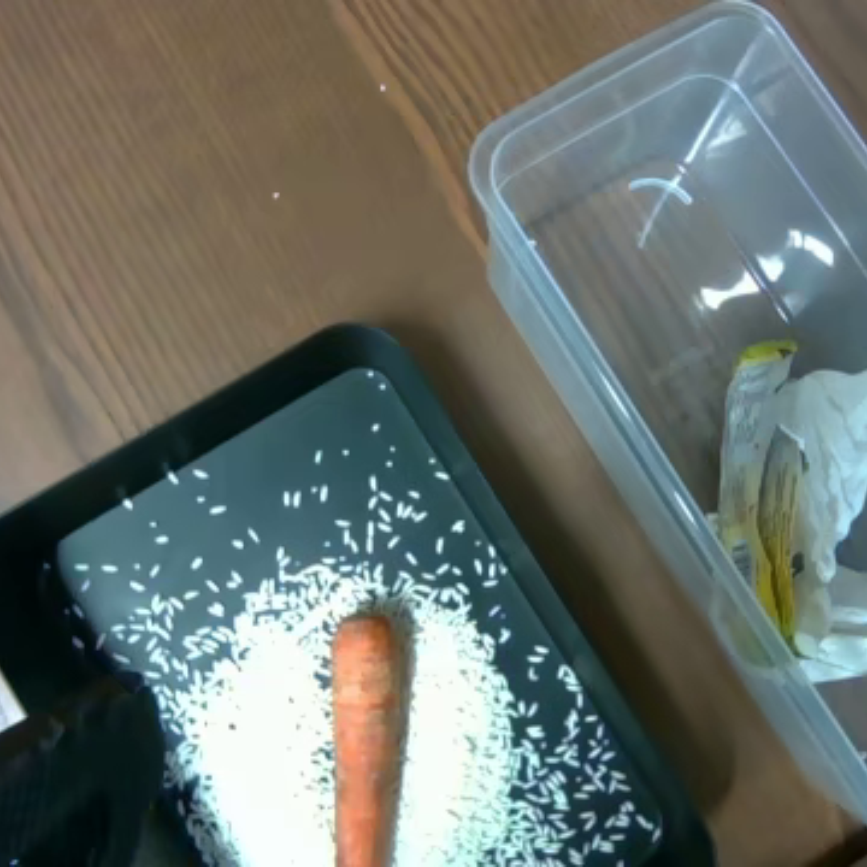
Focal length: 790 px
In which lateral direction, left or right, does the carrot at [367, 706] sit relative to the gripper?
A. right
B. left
B
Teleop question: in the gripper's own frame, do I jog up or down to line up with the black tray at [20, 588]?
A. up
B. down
B
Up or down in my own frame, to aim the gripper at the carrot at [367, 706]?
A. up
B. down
B
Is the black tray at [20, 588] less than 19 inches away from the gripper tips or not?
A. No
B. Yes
B
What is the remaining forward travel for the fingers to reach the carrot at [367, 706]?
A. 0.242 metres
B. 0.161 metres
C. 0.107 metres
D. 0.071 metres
B
